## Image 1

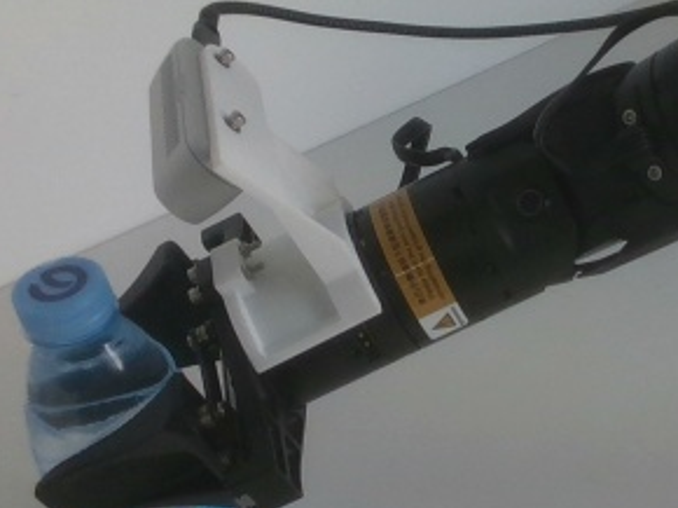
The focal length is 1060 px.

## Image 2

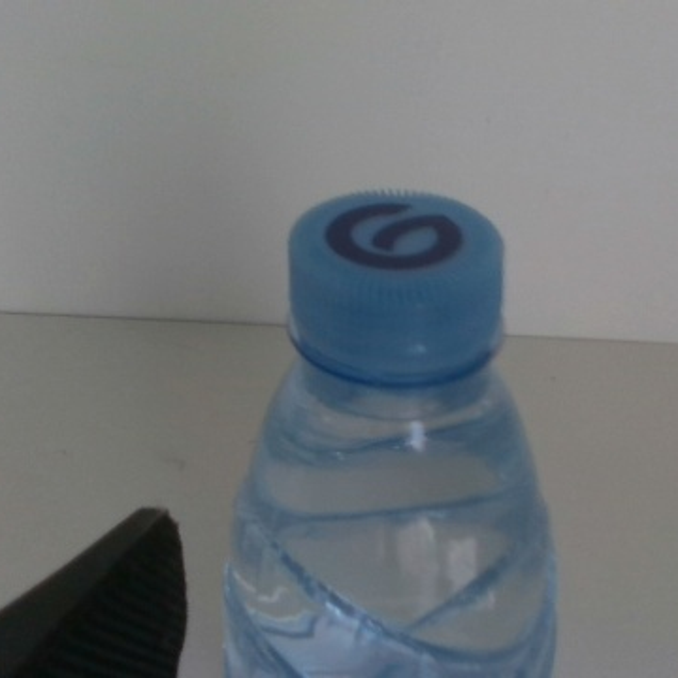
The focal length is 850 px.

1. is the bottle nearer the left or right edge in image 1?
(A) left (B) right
A
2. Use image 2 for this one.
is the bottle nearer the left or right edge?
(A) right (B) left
A
